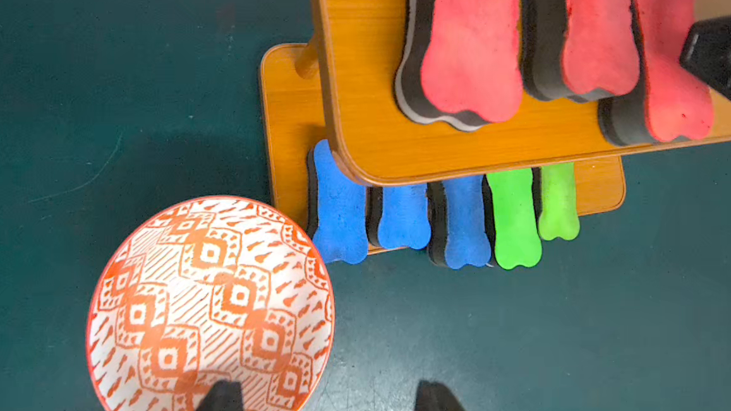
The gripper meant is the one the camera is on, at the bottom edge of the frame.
Q1. What's the depth of the patterned bowl at x=212, y=299 in this frame in centimetres? Just the number.
A1. 24.7

Q2. Would you say the patterned bowl at x=212, y=299 is left or right of the gripper?
A2. left

